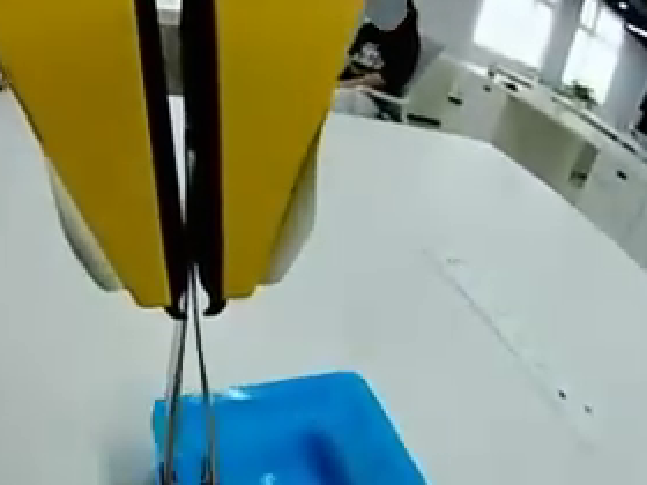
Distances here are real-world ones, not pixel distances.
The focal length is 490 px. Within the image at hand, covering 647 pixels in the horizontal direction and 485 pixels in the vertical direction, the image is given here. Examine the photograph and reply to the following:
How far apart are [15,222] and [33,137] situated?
0.701 ft

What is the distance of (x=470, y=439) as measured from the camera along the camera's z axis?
33.1cm

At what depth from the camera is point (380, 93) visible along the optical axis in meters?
2.276

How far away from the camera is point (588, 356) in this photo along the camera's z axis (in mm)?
485

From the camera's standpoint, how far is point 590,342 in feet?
1.682

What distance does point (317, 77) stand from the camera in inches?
2.15

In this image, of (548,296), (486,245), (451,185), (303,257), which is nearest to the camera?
(303,257)

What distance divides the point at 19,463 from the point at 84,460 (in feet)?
0.119

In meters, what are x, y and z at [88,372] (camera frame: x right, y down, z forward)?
(-0.144, 0.082, 0.270)

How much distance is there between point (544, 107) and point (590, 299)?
2.704 metres

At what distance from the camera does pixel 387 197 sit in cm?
65.7

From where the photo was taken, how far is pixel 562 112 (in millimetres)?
3005

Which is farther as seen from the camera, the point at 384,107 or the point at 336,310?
the point at 384,107

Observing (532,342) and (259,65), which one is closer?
(259,65)

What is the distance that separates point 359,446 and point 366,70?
2350 millimetres

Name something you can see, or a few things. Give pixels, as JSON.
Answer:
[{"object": "tweezers", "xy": [186, 409]}]

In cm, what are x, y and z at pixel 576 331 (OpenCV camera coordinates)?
(30.8, 9.6, 52.2)

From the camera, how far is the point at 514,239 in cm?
68.9
